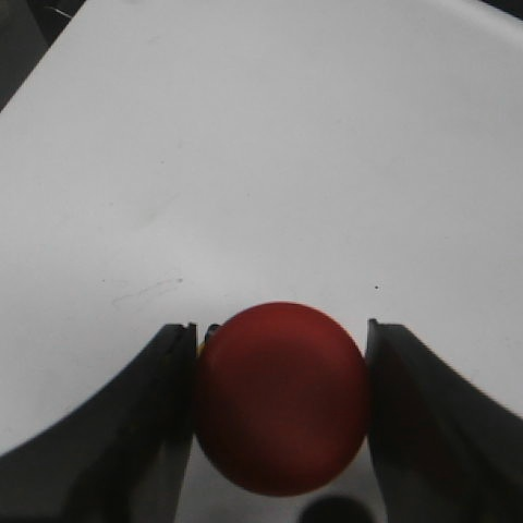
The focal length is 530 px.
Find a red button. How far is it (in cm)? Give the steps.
Location: (282, 398)
Edges: (282, 303), (282, 495)
Apparent size = 495 - 303 = 192 px
Actual size ≈ 3.7 cm
Depth = focal length · actual size / apparent size = 530 · 3.7 / 192 = 10.2 cm
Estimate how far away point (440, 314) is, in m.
0.199
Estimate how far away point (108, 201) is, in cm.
19.9
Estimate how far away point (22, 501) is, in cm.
5.9
